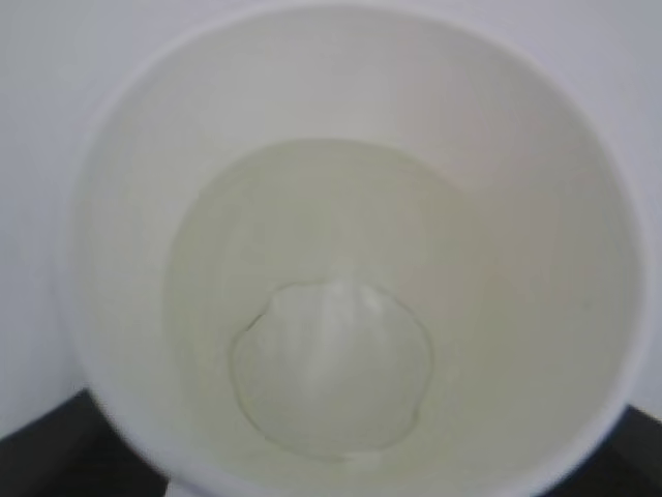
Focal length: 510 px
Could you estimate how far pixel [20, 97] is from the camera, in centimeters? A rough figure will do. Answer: 24 cm
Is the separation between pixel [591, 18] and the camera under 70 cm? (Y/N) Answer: Y
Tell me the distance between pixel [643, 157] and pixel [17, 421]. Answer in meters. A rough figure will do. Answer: 0.28 m
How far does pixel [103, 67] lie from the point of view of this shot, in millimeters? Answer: 250 mm
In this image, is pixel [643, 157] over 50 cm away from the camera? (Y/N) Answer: N
